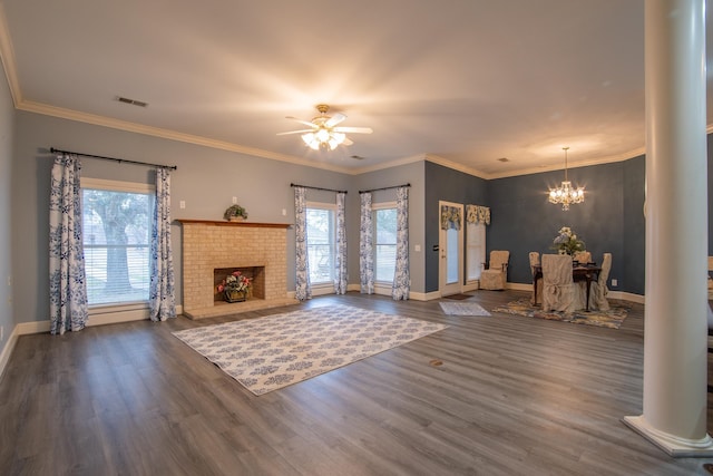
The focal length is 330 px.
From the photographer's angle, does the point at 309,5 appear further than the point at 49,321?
No

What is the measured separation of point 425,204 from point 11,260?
21.1 ft

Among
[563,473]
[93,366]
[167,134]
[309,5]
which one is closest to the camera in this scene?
[563,473]

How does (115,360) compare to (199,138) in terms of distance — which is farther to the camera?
(199,138)

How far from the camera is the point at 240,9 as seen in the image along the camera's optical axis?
2.60 meters

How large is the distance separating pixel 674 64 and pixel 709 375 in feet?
9.25

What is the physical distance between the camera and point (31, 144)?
4.45m

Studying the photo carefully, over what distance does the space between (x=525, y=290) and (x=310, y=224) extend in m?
5.52

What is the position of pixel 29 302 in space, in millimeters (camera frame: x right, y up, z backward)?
(-4304, -850, -4395)

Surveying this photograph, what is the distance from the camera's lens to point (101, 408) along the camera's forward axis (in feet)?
8.16

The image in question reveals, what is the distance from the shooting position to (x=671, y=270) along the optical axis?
2049 millimetres

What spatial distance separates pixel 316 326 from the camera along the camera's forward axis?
486 centimetres

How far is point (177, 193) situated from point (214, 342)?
2.86m

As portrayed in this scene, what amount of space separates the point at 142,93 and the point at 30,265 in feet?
9.01

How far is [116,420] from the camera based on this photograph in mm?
2318

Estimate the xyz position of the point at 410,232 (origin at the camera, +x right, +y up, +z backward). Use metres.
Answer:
(1.16, 0.12, -7.19)

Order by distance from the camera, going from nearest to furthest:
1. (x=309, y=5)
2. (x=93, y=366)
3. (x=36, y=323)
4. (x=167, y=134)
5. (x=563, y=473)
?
(x=563, y=473), (x=309, y=5), (x=93, y=366), (x=36, y=323), (x=167, y=134)

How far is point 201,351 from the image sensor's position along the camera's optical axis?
374 centimetres

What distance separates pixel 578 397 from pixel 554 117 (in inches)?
151

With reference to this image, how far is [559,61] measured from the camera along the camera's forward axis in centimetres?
331

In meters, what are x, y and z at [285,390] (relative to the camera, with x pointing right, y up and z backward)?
(-0.59, -1.28, -2.80)

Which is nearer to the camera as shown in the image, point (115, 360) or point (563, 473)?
point (563, 473)

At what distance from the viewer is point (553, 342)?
4090 millimetres
